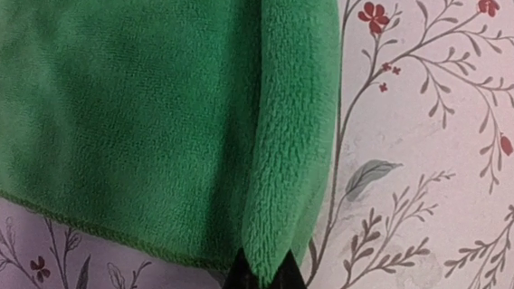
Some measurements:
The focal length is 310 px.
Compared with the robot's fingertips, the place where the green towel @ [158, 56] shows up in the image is higher.
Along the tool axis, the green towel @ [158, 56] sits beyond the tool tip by 5 cm.
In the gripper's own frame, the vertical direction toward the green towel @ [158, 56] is up.
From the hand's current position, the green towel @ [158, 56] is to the left.
